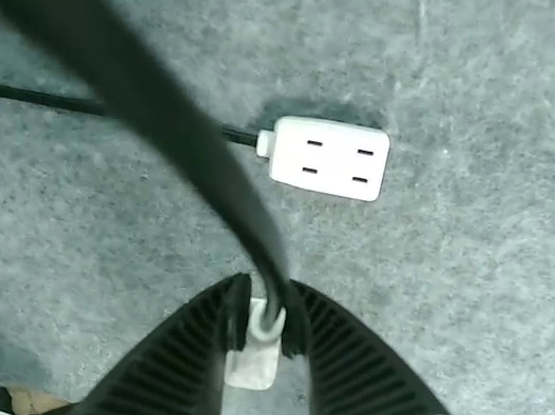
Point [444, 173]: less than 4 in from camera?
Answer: No
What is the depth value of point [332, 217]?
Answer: ~8.8 in
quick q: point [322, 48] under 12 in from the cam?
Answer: Yes
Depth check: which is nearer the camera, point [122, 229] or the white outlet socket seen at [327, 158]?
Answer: The white outlet socket seen at [327, 158]
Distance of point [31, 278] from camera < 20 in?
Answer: Yes
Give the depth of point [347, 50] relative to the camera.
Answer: ~7.9 in
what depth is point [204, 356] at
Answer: ~3.9 in
